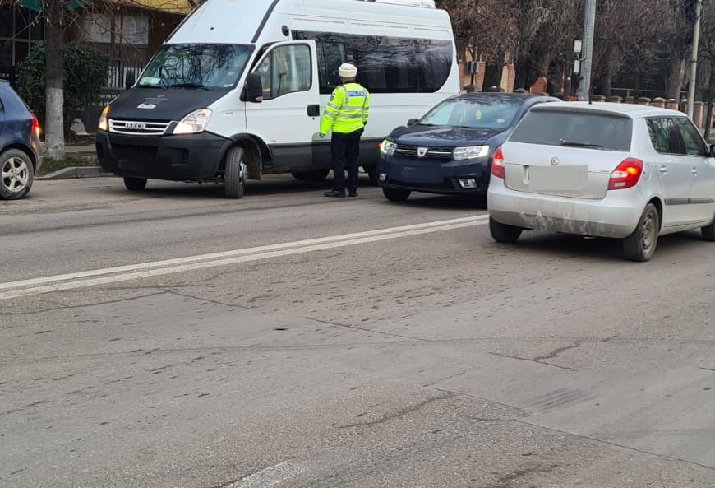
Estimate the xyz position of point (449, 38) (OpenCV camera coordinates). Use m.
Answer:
(1.66, -3.73, 19.36)

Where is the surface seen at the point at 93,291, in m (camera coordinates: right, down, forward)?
(-2.03, 0.37, 8.22)

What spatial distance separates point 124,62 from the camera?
27111 millimetres

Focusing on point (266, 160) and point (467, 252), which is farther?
point (266, 160)

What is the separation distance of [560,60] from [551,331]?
38301 millimetres

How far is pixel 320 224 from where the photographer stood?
42.3ft

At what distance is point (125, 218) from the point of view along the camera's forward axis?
41.8ft

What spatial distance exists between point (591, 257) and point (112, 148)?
725cm

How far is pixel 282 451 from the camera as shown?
498 centimetres

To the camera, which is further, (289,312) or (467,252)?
(467,252)

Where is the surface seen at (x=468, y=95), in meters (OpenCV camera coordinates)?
(1.64, -2.21, 15.86)

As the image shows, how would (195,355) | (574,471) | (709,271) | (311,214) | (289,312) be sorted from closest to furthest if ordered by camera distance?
(574,471), (195,355), (289,312), (709,271), (311,214)

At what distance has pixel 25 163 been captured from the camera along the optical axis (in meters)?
14.3

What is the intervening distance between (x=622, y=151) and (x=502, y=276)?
193cm

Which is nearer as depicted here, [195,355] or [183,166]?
[195,355]

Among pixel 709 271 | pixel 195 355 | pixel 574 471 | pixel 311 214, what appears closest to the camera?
pixel 574 471

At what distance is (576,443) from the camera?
5.33 meters

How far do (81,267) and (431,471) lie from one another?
17.0ft

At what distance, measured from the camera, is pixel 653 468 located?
16.5 ft

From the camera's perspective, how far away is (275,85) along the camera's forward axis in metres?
15.7

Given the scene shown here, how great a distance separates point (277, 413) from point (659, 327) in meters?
3.64

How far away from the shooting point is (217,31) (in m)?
15.9

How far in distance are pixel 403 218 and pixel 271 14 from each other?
4.08m
